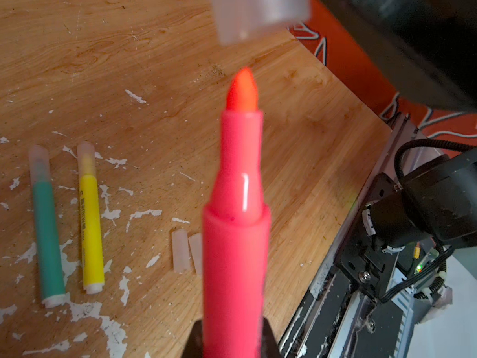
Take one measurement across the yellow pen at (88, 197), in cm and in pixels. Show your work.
Actual size: about 13.4 cm
Endpoints: (86, 142), (94, 293)
Apparent size = sqrt((94 - 86)^2 + (293 - 142)^2) = 151 px
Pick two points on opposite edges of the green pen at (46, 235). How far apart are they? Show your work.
Actual size: about 13.5 cm
Endpoints: (37, 145), (54, 306)
Apparent size = sqrt((54 - 37)^2 + (306 - 145)^2) = 162 px
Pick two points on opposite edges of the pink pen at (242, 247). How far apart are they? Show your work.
Actual size: about 1.3 cm
Endpoints: (203, 247), (267, 247)
Apparent size = 267 - 203 = 64 px
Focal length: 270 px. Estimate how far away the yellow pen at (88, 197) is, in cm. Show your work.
Depth = focal length * actual size / apparent size = 270 * 13.4 / 151 = 24.0 cm
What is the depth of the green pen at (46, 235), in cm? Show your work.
Depth = focal length * actual size / apparent size = 270 * 13.5 / 162 = 22.5 cm
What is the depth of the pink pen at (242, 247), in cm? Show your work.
Depth = focal length * actual size / apparent size = 270 * 1.3 / 64 = 5.5 cm
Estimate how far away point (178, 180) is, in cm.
29.6
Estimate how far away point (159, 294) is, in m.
0.238
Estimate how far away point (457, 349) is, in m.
0.334
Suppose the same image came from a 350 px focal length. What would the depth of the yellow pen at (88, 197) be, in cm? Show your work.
Depth = focal length * actual size / apparent size = 350 * 13.4 / 151 = 31.1 cm
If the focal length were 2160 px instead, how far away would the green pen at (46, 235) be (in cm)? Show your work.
Depth = focal length * actual size / apparent size = 2160 * 13.5 / 162 = 180.0 cm
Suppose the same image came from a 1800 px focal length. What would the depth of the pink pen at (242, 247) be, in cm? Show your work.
Depth = focal length * actual size / apparent size = 1800 * 1.3 / 64 = 36.6 cm
